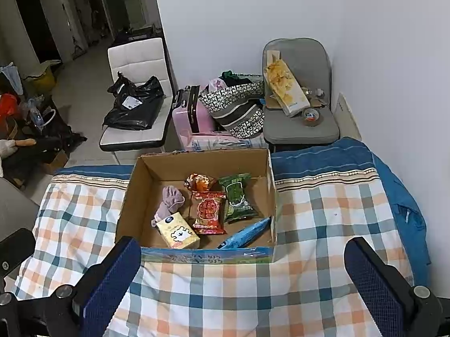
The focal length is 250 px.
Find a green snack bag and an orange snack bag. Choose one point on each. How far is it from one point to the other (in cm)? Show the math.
Green snack bag: pixel (238, 197), depth ≈ 56.4 cm
Orange snack bag: pixel (200, 182), depth ≈ 60.8 cm
Offset in the image plane ≈ 9.9 cm
Depth offset = 60.8 - 56.4 = 4.4 cm
Distance = sqrt(offset in the image plane^2 + depth offset^2) = sqrt(9.9^2 + 4.4^2) = 10.8 cm
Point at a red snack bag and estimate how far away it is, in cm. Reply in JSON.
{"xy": [208, 212], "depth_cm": 57.0}
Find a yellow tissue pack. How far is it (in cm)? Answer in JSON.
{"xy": [178, 233], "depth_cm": 51.0}
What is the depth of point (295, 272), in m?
0.489
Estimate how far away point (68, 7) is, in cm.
301.4
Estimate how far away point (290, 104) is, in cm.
122.6
